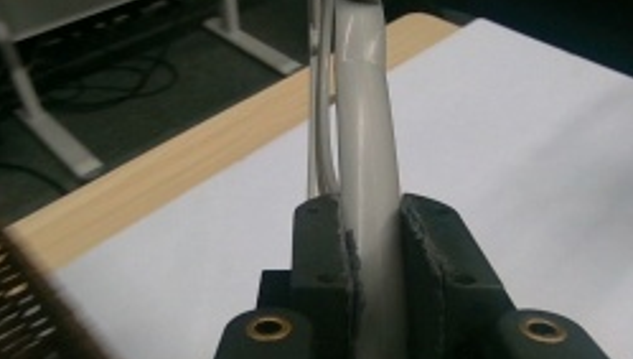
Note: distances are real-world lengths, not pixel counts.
- point-to-point distance the spot at 476,309–the spot at 209,108: 69.7 inches
- depth order the spot at 31,319 vs the spot at 476,309 - farther: the spot at 31,319
- range to the spot at 321,304: 3.0 inches
- distance the spot at 624,276 to the spot at 240,306: 11.7 inches
- depth of the spot at 275,212: 18.6 inches
- real distance the spot at 275,212 to the spot at 31,319: 7.9 inches
- camera-to-spot at 240,306 distance: 15.8 inches
- depth at the spot at 624,276: 16.6 inches
